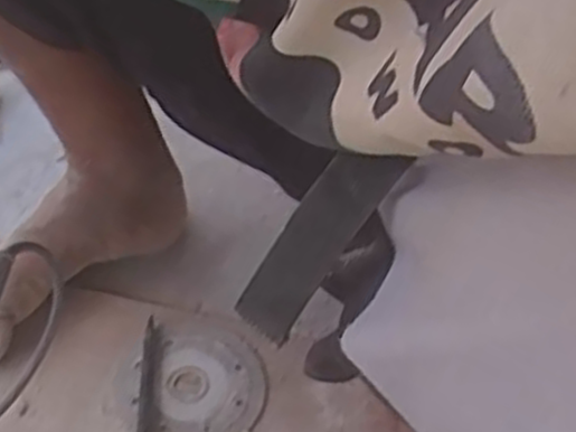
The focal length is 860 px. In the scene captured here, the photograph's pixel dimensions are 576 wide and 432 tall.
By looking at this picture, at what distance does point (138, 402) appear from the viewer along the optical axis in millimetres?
569

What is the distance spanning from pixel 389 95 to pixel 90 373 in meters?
0.410

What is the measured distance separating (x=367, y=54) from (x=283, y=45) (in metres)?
0.029

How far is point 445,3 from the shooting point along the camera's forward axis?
226 mm

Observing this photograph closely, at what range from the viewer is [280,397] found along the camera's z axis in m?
0.581

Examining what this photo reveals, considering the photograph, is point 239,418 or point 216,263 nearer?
point 239,418

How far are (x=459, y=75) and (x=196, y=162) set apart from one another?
21.35 inches

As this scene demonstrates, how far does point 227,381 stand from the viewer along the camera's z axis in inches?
23.23

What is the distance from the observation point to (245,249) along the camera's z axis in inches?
27.84

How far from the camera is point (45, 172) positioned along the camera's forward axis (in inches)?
29.13

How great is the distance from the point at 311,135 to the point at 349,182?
23mm

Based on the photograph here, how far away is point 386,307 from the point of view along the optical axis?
0.281 metres

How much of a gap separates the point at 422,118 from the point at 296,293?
11.2cm

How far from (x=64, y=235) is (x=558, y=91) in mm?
471

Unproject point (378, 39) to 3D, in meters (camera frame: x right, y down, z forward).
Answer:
(0.025, -0.050, 0.254)

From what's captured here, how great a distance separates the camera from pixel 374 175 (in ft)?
0.986

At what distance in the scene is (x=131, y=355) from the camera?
0.594 meters

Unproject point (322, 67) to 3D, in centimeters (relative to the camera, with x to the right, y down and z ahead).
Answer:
(1.0, -4.7, 28.1)

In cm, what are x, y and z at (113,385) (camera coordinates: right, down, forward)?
(-12.0, 11.6, 57.8)
